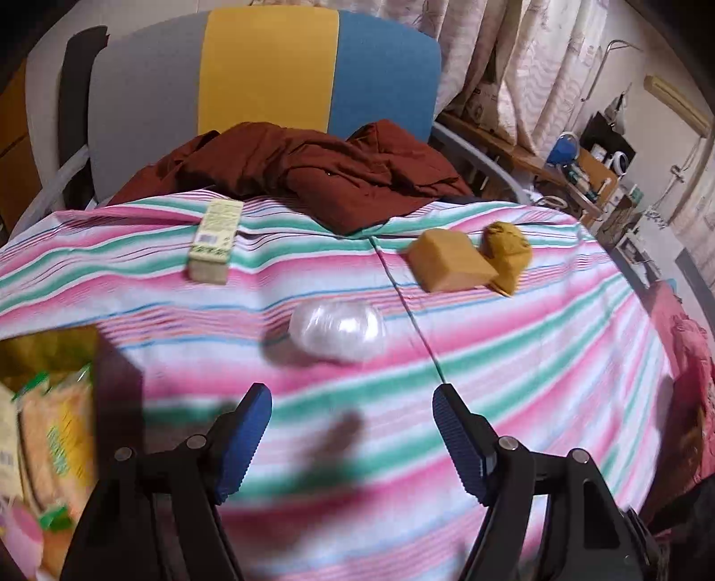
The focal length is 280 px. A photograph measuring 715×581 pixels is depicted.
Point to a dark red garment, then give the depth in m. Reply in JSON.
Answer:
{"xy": [313, 174], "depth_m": 0.237}

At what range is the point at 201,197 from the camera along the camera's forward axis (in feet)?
0.78

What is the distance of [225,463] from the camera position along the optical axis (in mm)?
65

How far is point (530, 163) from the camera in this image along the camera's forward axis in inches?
29.61

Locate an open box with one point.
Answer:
(49, 425)

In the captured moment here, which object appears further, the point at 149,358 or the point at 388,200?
the point at 388,200

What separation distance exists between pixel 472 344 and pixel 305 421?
147mm

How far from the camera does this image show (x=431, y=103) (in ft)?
2.30

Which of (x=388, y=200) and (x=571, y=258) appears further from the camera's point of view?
(x=571, y=258)

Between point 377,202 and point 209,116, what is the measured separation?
63.5 cm

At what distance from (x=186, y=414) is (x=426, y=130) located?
3.293 ft

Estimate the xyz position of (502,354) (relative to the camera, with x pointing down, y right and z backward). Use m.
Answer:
(0.037, 0.134, -0.215)

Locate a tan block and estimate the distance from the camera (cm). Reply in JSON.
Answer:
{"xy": [452, 259], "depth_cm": 22.3}

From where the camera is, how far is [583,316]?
284 mm

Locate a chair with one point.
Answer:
(268, 67)

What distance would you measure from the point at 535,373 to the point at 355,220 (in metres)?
0.22

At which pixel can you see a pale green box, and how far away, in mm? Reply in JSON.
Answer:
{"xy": [215, 242], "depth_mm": 179}

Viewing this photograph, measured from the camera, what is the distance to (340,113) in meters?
0.65

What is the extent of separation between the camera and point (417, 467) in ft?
0.47

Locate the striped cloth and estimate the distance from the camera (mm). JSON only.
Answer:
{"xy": [514, 358], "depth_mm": 216}

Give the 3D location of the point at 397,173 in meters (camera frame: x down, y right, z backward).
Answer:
(-0.173, 0.058, -0.309)

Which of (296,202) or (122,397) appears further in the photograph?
(296,202)

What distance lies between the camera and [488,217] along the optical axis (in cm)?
34.5
